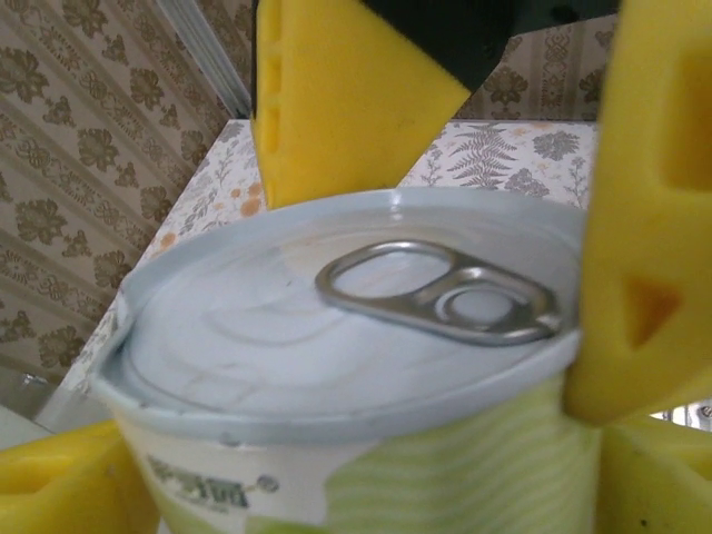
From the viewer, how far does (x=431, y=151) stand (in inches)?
27.04

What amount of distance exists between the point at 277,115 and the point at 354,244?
4.4 centimetres

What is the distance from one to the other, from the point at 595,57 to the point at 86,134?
75.1 cm

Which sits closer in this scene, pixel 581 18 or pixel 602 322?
pixel 602 322

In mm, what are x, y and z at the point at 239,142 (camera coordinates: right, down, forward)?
(-234, -243, 842)

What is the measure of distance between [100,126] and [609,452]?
2.585 ft

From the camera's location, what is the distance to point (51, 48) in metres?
0.59

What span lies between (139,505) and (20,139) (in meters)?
0.68

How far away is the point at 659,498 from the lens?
6.3 centimetres

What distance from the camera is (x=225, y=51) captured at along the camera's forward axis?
81.9 cm

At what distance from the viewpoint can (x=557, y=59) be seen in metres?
0.61

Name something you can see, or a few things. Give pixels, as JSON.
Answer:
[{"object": "pale pull-tab lid", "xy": [334, 334]}]

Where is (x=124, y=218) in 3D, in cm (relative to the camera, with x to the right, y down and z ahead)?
(-40.1, -8.3, 73.1)

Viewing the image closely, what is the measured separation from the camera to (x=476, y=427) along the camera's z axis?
0.05 metres

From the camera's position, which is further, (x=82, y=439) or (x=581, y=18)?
(x=581, y=18)

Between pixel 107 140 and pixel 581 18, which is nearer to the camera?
pixel 581 18

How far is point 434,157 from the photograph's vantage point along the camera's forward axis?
67.9 centimetres

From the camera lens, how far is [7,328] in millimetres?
595
